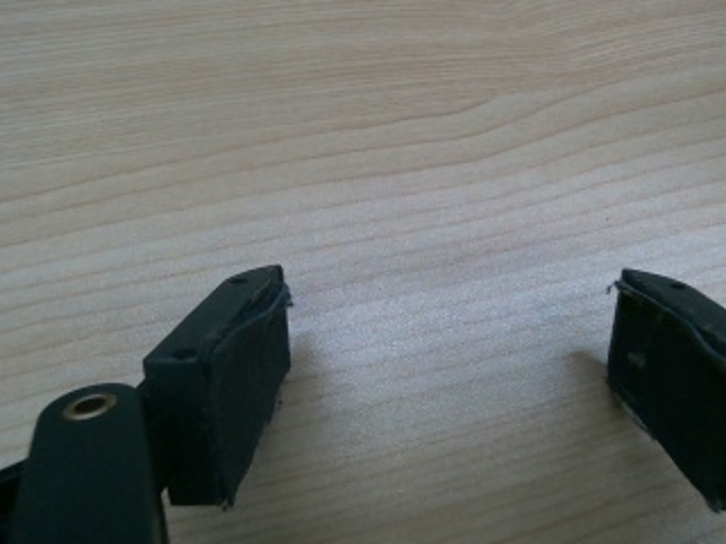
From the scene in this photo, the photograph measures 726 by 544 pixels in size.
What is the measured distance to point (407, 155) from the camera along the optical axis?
0.441 ft

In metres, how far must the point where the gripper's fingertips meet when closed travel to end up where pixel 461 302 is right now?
0.004

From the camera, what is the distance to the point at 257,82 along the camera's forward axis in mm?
151

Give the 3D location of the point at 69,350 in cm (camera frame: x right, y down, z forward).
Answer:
(-6.4, 1.7, 11.3)

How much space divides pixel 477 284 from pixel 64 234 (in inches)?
4.03

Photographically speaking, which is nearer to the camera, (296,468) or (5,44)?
(296,468)

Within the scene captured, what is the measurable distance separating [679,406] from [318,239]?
0.084 m

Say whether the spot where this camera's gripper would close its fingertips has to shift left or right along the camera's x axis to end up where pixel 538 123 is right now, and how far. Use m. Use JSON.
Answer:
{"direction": "right", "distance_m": 0.031}

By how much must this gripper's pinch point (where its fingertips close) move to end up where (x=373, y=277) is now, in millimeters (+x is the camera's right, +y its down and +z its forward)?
(-17, -6, 4)

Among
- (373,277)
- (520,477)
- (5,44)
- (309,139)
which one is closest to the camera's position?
(520,477)

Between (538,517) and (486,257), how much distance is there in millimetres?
57

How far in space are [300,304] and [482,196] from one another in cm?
5.4

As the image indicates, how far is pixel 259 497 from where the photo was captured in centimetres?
9.5

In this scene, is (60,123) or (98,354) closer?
(98,354)

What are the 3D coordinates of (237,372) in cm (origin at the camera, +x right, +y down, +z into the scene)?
(-1.7, 1.4, 7.1)

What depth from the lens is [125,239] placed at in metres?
0.126

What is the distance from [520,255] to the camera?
11.7cm

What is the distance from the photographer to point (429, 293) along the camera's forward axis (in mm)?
113

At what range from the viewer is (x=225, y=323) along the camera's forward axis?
7.1cm

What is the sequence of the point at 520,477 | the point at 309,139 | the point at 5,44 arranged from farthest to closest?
the point at 5,44 → the point at 309,139 → the point at 520,477

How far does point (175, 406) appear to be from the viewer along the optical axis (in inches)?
2.57

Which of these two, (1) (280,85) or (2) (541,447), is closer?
(2) (541,447)

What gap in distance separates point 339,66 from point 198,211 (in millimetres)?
64

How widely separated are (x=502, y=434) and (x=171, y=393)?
6.4 centimetres

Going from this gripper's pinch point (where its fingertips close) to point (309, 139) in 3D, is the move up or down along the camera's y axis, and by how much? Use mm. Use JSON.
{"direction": "up", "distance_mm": 45}

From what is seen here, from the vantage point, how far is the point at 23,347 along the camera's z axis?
0.114 meters

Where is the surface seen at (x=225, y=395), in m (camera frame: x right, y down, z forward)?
(-0.018, 0.017, 0.068)
